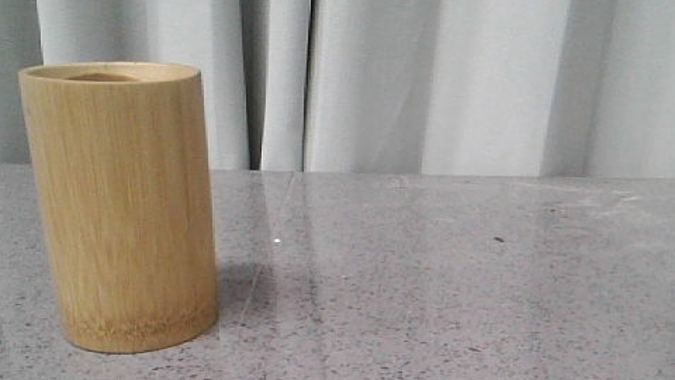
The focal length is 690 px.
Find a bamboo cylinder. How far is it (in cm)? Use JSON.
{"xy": [118, 204], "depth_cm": 30.9}
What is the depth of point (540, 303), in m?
0.403
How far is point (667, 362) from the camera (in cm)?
34.3
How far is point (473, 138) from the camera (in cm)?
69.4
